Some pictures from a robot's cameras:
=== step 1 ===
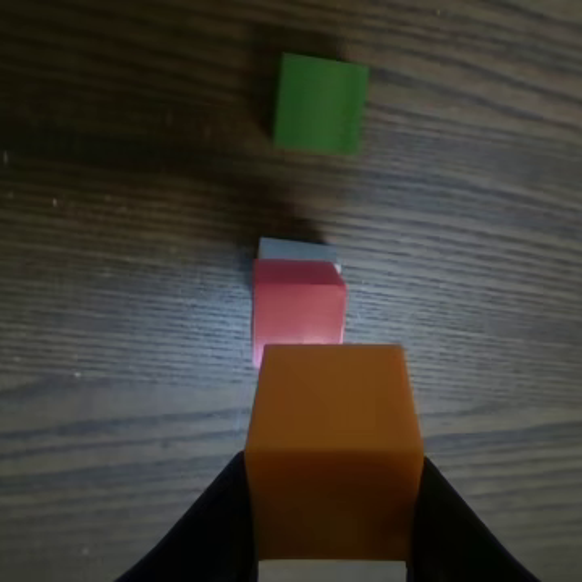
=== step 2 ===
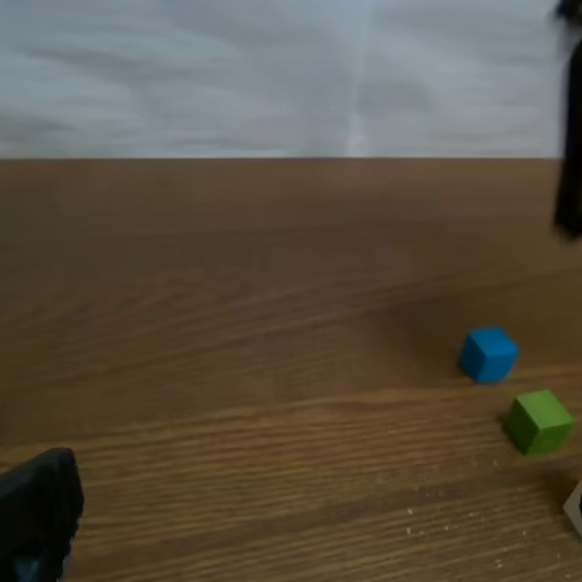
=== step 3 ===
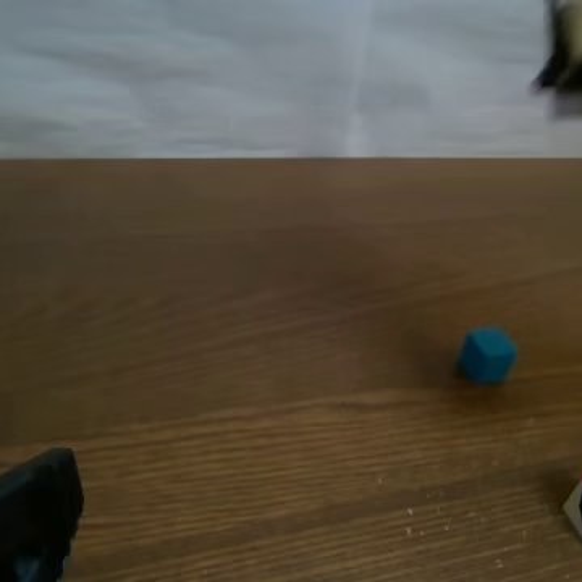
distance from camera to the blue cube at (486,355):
0.354 m.
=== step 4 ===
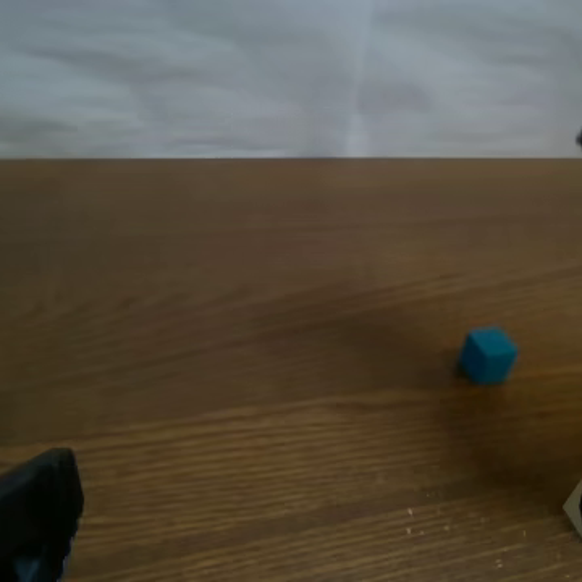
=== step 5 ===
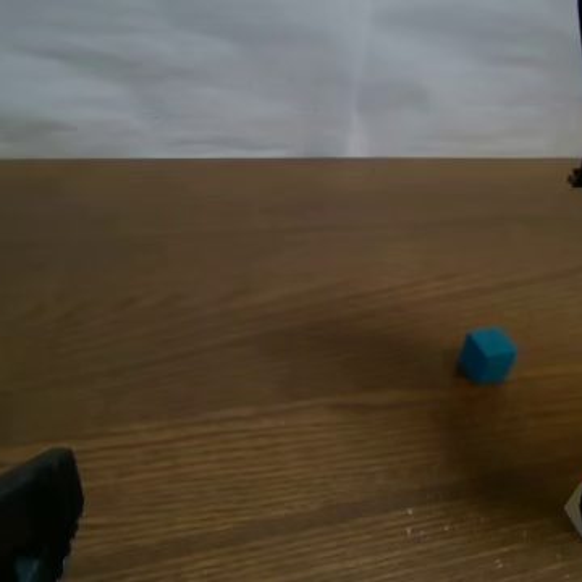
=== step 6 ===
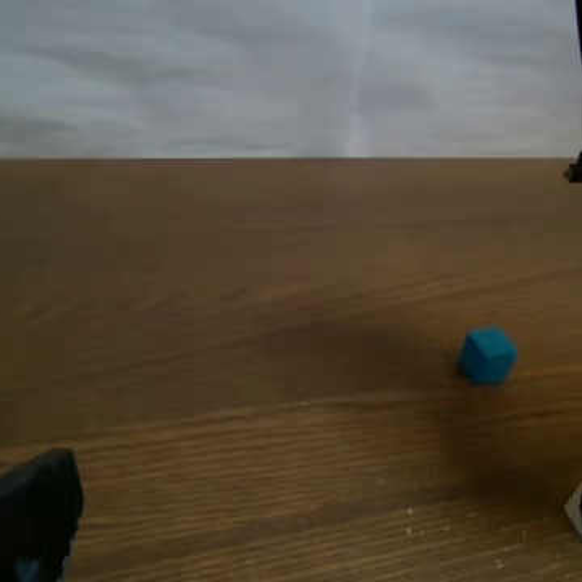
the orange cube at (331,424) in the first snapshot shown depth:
0.082 m.
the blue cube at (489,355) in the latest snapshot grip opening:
0.039 m.
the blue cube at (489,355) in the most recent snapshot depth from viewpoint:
0.353 m.
